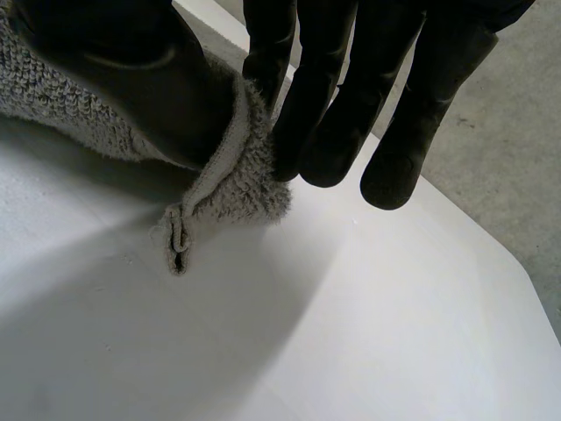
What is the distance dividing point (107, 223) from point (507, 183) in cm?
60.3

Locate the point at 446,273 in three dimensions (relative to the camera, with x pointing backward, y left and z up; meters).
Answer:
(-0.333, -0.164, -0.064)

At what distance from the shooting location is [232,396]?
5.05 inches

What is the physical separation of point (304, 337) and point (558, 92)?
55.6cm

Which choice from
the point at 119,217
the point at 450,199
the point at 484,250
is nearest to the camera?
the point at 119,217

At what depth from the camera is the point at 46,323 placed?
0.11m

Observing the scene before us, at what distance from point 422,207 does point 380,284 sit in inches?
9.58

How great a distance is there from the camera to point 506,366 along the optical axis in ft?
0.90

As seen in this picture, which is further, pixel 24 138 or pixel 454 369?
pixel 454 369

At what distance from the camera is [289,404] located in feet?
0.46

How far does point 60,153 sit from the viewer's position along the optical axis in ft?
0.52

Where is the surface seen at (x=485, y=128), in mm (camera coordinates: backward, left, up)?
(-543, -329, 125)

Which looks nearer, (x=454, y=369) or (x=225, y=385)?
(x=225, y=385)

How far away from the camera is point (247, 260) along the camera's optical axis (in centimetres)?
18.4

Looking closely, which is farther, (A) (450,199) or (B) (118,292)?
(A) (450,199)

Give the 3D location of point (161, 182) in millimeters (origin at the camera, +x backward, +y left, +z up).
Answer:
(-186, 62, 13)

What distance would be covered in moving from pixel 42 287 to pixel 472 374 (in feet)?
0.85

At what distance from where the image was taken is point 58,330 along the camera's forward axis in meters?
0.11

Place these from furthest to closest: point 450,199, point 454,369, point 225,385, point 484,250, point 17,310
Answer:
1. point 450,199
2. point 484,250
3. point 454,369
4. point 225,385
5. point 17,310

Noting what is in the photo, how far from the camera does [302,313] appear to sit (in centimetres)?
18.0

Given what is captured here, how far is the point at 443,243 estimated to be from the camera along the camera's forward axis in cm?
39.2

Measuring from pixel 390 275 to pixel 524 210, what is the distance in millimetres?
432

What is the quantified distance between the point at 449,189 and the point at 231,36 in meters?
0.45
